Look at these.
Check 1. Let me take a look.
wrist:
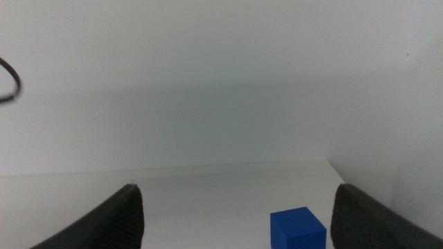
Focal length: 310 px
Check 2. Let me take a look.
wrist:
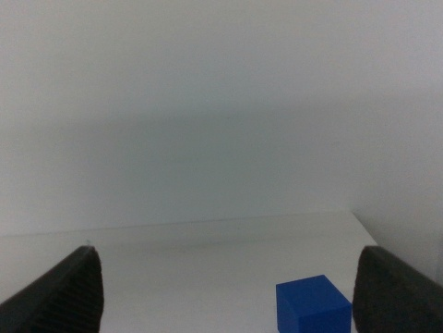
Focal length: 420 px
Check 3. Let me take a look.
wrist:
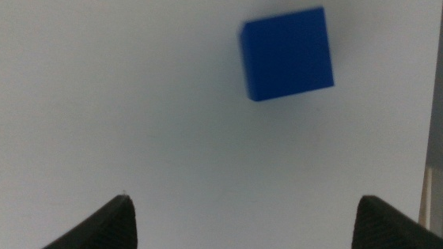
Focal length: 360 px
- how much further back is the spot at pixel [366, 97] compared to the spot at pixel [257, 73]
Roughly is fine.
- My estimate is 3 inches.
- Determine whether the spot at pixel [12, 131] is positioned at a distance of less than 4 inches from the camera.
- no
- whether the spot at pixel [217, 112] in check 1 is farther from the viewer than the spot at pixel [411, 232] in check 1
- yes
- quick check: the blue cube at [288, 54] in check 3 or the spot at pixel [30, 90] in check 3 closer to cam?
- Closer: the blue cube at [288, 54] in check 3
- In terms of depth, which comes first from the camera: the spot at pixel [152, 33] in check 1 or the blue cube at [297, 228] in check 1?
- Pretty sure it's the blue cube at [297, 228] in check 1.
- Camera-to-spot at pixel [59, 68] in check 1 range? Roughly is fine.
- Around 24 inches.
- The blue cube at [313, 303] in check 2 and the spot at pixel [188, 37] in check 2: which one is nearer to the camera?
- The blue cube at [313, 303] in check 2, I think.
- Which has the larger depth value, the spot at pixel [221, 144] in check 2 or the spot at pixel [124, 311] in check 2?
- Farther: the spot at pixel [221, 144] in check 2
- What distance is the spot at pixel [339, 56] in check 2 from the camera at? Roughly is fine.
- It's about 24 inches away.
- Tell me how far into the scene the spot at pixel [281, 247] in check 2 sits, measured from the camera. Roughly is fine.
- It's about 23 inches away.
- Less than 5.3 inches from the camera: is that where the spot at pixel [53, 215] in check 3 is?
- no
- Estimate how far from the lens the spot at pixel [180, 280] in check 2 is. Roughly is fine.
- 20 inches, roughly.
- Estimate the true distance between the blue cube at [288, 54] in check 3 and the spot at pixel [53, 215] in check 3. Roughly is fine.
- I get 8 inches.
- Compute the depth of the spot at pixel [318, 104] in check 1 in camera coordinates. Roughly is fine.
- The camera is 25 inches from the spot at pixel [318, 104] in check 1.
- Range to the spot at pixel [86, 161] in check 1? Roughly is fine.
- The depth is 26 inches.
